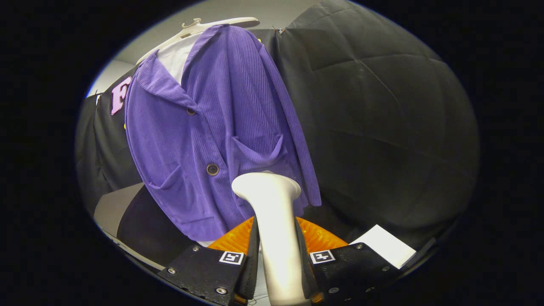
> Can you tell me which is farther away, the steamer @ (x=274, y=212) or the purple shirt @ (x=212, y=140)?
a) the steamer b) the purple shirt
b) the purple shirt
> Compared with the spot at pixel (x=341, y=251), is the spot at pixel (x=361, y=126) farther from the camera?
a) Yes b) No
a) Yes
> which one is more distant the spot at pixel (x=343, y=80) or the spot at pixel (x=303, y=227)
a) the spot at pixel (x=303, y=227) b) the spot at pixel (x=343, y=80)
b) the spot at pixel (x=343, y=80)
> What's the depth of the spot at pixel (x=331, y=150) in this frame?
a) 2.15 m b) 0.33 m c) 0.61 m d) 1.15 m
c) 0.61 m
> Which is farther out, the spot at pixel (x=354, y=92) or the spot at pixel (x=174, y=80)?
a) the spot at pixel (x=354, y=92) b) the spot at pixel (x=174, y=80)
a) the spot at pixel (x=354, y=92)
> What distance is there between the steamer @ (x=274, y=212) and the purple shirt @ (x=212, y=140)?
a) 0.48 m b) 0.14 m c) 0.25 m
b) 0.14 m
